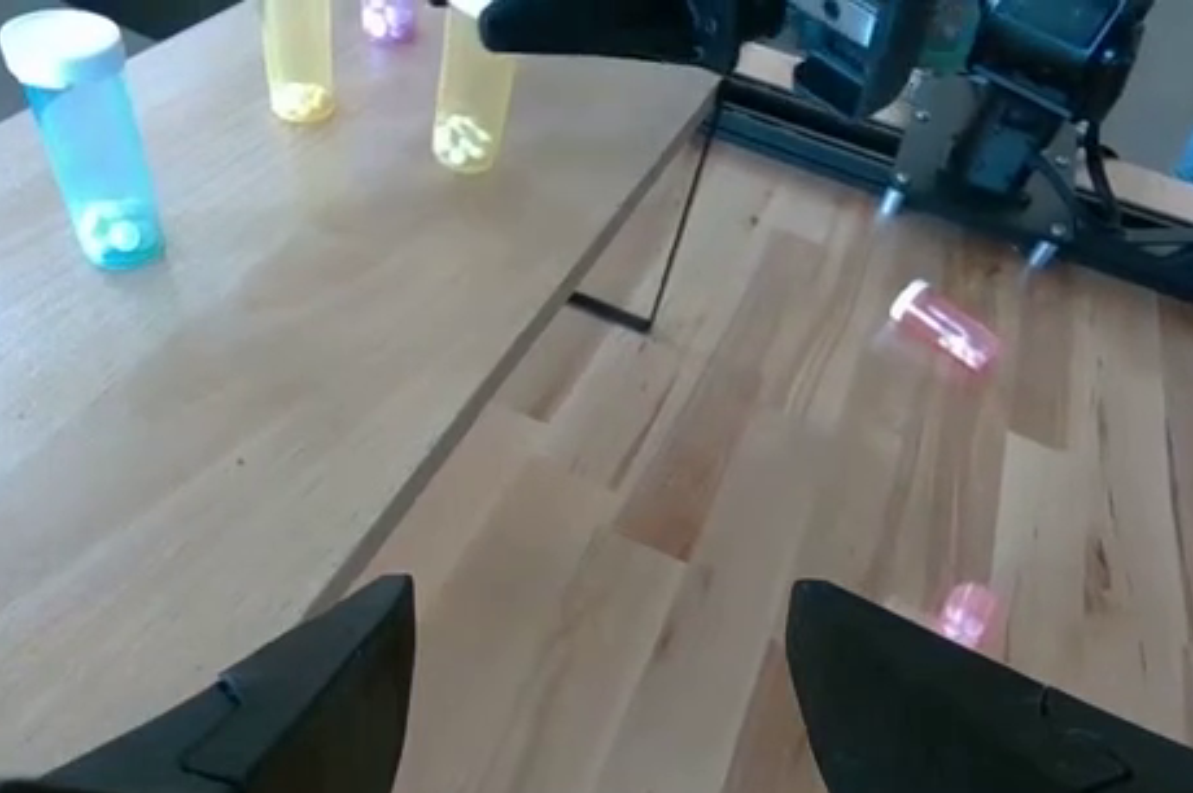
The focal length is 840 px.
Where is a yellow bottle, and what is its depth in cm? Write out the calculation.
Location: (296, 40)
Opposite edges: (265, 62), (330, 60)
Span in the image = sqrt((330 - 265)^2 + (62 - 60)^2) = 65 px
Actual span ≈ 2.2 cm
Distance from the camera = focal length * actual span / span in the image = 840 * 2.2 / 65 = 28.4 cm
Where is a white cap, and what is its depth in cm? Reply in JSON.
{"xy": [60, 42], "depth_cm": 19.7}
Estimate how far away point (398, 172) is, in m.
0.286
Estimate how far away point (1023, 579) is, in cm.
39.4
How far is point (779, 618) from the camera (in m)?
0.364
